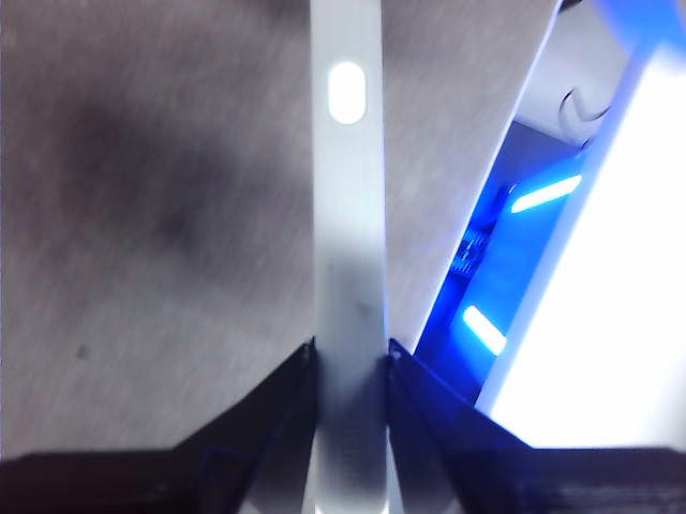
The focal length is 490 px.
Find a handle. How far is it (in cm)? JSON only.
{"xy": [348, 214], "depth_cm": 11.4}
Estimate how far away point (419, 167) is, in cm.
24.5
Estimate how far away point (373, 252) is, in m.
0.11
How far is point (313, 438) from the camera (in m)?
0.12
